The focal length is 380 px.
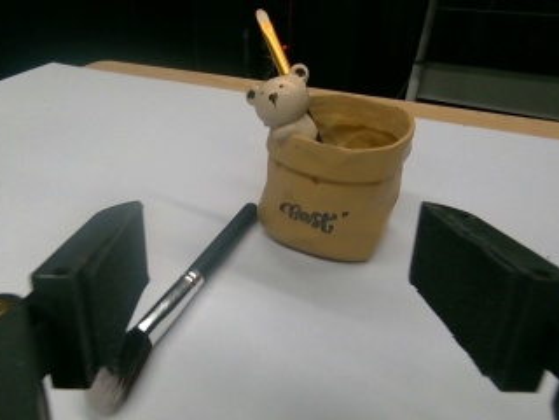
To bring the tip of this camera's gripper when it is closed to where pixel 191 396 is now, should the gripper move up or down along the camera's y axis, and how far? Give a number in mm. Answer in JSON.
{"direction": "down", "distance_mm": 76}

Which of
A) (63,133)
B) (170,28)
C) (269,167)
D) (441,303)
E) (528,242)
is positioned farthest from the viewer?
(170,28)

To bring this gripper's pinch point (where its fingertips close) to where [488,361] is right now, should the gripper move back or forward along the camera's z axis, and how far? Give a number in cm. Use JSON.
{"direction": "back", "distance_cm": 3.6}

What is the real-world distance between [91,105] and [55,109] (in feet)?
0.14

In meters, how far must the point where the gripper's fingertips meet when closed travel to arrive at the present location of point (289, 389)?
0.09

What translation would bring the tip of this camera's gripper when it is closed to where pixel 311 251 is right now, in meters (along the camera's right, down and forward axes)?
(0.020, 0.018, 0.114)

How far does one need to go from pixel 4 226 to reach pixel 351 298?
0.24m

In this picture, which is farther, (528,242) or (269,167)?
(528,242)

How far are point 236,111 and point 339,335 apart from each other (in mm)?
294

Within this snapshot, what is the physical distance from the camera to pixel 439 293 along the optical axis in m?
0.09

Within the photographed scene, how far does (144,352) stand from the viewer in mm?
170

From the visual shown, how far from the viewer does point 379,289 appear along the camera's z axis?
0.21 meters

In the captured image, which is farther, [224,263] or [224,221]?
[224,221]

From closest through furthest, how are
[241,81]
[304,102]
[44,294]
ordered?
1. [44,294]
2. [304,102]
3. [241,81]

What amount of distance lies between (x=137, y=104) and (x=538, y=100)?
1519mm

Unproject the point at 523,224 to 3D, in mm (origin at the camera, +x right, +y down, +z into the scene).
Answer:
(158, 10, 260)

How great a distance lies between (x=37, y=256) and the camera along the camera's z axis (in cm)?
23.3

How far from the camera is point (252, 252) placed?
237 millimetres

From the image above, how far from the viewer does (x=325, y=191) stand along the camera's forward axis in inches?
7.82

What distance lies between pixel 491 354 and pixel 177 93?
17.86 inches

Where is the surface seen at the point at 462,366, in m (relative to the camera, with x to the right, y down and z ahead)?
(0.082, 0.071, 0.179)

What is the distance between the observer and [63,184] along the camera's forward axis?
0.986ft

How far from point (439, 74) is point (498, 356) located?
1681 millimetres

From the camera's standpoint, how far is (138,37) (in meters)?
1.46

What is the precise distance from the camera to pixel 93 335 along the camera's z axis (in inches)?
2.58

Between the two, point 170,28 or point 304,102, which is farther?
point 170,28

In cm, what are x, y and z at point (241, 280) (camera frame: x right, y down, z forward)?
(-2.2, 4.1, 21.9)
